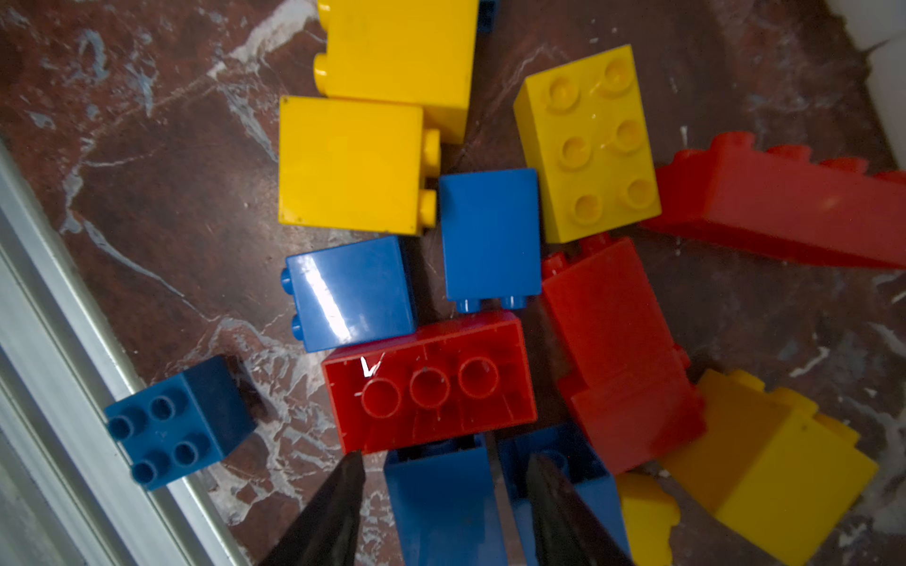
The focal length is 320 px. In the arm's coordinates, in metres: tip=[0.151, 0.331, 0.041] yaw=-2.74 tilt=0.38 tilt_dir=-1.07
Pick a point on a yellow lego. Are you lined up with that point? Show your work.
Yellow lego: at (775, 470)
Spot straight below the gripper: (438, 463)
Error right in the image ≈ 0.100 m
Error up in the image ≈ -0.001 m
Image right, in the arm's axes = (cos(yaw), sin(yaw)) = (cos(-2.74), sin(-2.74)) = (-0.920, -0.391)
Image up, in the arm's axes = (-sin(yaw), cos(yaw)) = (0.391, -0.920)
Move = error right × image right + error up × image up = 0.100 × (-0.920, -0.391) + (-0.001) × (0.391, -0.920) = (-0.092, -0.038) m
Goal = tip + move = (0.151, 0.331) + (-0.092, -0.038) = (0.059, 0.293) m
Distance to move = √((-0.092)² + (-0.038)²) = 0.100 m
Lined up (within 0.02 m)? 0.100 ≥ 0.02, so no
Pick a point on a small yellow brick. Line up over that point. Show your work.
Small yellow brick: at (360, 154)
Spot straight below the gripper: (438, 463)
Error right in the image ≈ -0.020 m
Error up in the image ≈ 0.083 m
Image right, in the arm's axes = (cos(yaw), sin(yaw)) = (cos(-2.74), sin(-2.74)) = (-0.920, -0.391)
Image up, in the arm's axes = (-sin(yaw), cos(yaw)) = (0.391, -0.920)
Move = error right × image right + error up × image up = -0.020 × (-0.920, -0.391) + 0.083 × (0.391, -0.920) = (0.051, -0.069) m
Goal = tip + move = (0.151, 0.331) + (0.051, -0.069) = (0.202, 0.262) m
Distance to move = √(0.051² + (-0.069)²) = 0.086 m
Already lined up (within 0.02 m)? 0.086 ≥ 0.02, so no
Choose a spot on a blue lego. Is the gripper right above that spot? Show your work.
Blue lego: at (180, 425)
Spot straight below the gripper: (438, 463)
Error right in the image ≈ -0.089 m
Error up in the image ≈ 0.004 m
Image right, in the arm's axes = (cos(yaw), sin(yaw)) = (cos(-2.74), sin(-2.74)) = (-0.920, -0.391)
Image up, in the arm's axes = (-sin(yaw), cos(yaw)) = (0.391, -0.920)
Move = error right × image right + error up × image up = -0.089 × (-0.920, -0.391) + 0.004 × (0.391, -0.920) = (0.083, 0.031) m
Goal = tip + move = (0.151, 0.331) + (0.083, 0.031) = (0.234, 0.362) m
Distance to move = √(0.083² + 0.031²) = 0.089 m
Lined up (within 0.02 m)? 0.089 ≥ 0.02, so no
